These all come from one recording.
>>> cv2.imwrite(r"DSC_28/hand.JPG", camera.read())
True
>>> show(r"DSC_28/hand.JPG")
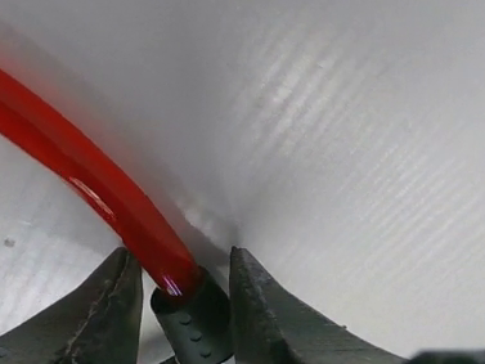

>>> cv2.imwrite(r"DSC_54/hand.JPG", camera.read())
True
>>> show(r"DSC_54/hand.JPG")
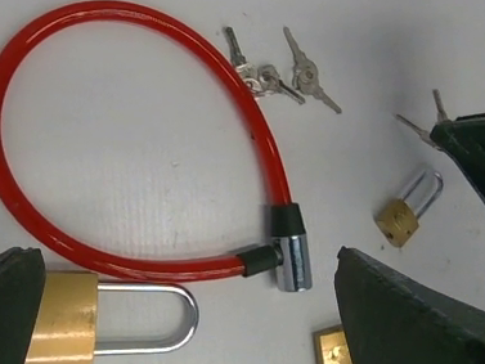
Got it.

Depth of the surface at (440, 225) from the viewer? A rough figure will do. 443 millimeters
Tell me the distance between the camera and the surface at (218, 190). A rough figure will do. 350 millimeters
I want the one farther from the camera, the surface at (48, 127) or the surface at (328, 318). the surface at (328, 318)
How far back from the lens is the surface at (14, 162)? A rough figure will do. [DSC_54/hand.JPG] 289 millimeters
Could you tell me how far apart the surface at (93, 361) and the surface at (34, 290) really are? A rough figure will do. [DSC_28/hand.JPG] 90 millimeters
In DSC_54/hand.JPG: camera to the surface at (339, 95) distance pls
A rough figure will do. 400 millimeters
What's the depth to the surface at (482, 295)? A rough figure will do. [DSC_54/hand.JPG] 462 millimeters
